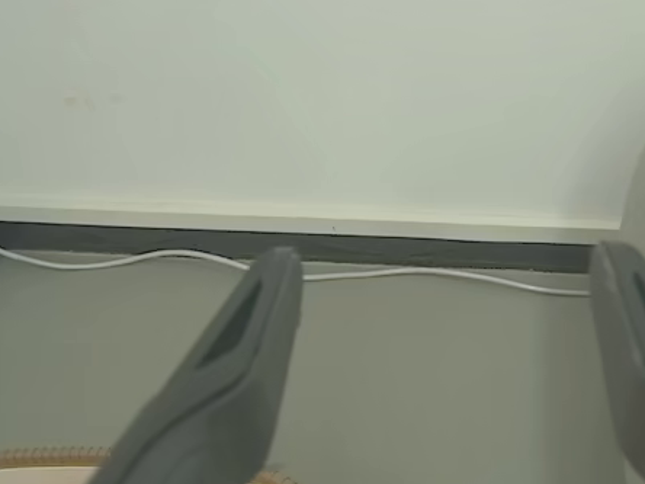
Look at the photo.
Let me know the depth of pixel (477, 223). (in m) 0.794 m
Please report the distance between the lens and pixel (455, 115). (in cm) 71.3 cm
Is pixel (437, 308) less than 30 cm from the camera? nope
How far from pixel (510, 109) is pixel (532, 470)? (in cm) 34.0 cm
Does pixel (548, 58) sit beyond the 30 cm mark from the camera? yep
